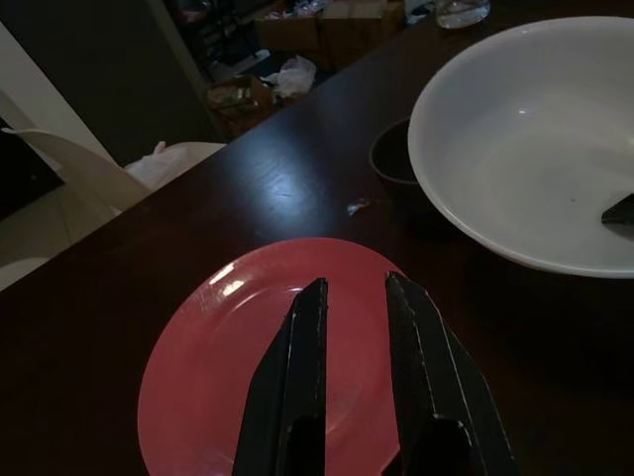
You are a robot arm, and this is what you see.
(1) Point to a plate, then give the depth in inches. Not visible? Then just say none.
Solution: <199, 398>, 11.2 inches
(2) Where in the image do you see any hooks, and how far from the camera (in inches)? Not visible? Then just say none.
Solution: none
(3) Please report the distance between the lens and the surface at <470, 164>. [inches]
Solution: 9.7
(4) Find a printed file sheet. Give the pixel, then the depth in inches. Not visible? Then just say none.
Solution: none
